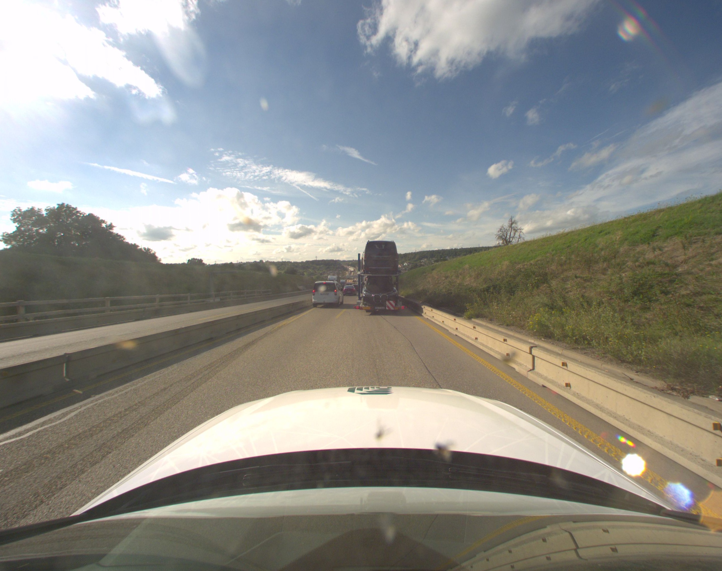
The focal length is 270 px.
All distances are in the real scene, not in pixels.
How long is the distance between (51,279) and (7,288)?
731 cm

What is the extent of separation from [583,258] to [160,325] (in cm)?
2051

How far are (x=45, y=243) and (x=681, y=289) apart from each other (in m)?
114

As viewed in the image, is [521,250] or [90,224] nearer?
[521,250]

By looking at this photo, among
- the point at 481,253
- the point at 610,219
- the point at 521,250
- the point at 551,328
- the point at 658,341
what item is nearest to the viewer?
the point at 658,341

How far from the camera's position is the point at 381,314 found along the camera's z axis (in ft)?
45.6

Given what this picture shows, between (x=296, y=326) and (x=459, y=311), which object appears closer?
(x=296, y=326)

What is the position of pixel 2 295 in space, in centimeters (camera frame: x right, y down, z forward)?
(-4450, 146, 3307)

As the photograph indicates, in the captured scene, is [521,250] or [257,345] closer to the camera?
[257,345]

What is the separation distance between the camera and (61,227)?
70.2 metres

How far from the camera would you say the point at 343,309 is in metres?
17.2

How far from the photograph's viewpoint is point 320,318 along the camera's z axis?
12.2 m

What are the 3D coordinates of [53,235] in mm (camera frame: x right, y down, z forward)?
(-80395, -12235, 69552)

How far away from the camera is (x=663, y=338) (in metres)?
4.52

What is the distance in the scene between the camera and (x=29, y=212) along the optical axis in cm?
6870

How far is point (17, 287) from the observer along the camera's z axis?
116 ft

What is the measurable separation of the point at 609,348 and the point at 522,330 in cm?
322

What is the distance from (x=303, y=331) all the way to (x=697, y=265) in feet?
47.1

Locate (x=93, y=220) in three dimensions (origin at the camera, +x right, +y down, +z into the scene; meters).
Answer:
(-75.64, -17.35, 74.97)

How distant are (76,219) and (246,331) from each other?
3929 inches

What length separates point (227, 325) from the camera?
871 centimetres

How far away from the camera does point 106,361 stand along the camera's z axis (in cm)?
478

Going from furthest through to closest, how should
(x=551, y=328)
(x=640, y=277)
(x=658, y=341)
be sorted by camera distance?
(x=640, y=277)
(x=551, y=328)
(x=658, y=341)
